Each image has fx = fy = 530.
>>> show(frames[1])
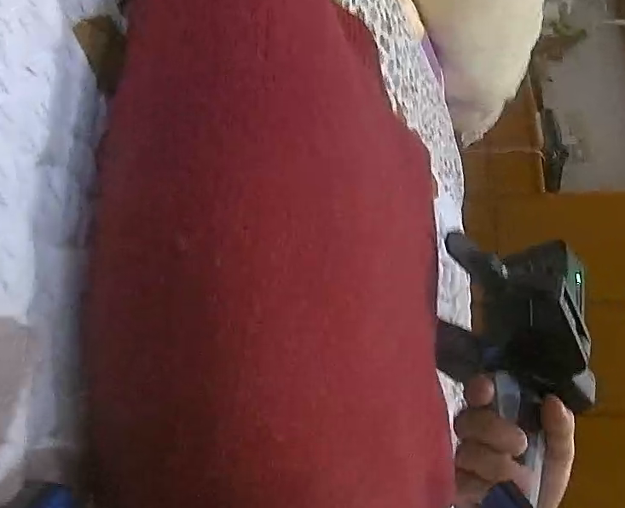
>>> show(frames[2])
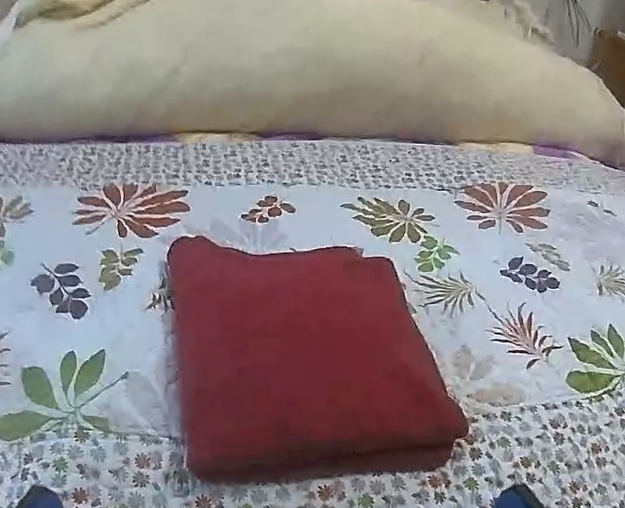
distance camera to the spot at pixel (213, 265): 53.3cm
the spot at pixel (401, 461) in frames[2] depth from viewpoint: 40.4cm
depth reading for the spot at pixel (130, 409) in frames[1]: 9.5cm
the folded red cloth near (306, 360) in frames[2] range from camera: 43.2cm
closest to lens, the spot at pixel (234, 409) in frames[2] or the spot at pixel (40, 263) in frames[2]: the spot at pixel (234, 409) in frames[2]
